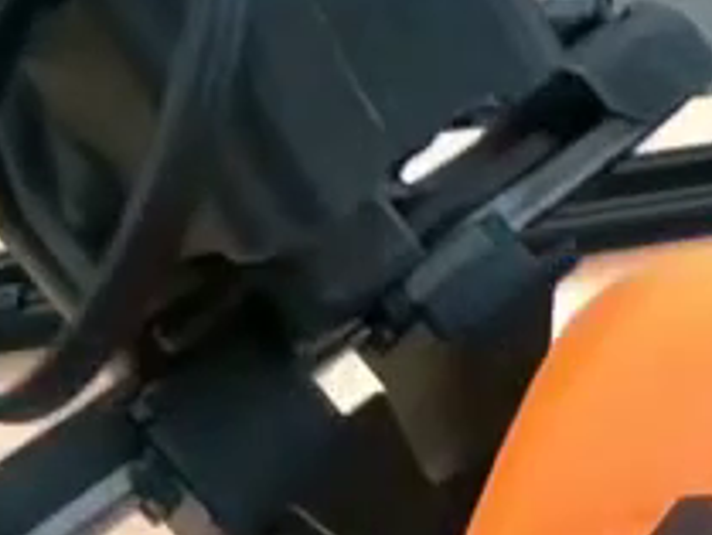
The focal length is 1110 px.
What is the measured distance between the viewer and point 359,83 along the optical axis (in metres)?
0.157

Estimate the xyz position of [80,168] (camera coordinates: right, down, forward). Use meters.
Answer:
(-0.035, -0.013, 0.160)

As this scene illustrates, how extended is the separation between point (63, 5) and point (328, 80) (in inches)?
1.31

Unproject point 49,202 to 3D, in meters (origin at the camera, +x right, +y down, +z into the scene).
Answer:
(-0.040, -0.008, 0.164)

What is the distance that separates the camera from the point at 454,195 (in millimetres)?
166

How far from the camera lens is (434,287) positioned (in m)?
0.160

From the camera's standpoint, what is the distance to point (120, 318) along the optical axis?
0.497ft

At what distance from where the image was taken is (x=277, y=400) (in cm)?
17.0

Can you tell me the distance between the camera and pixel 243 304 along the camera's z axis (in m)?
0.165

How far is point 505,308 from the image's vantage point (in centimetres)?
16.1

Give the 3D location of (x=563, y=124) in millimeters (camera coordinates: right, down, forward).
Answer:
(33, -22, 173)

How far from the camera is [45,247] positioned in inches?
6.57

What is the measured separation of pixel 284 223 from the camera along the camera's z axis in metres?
0.152
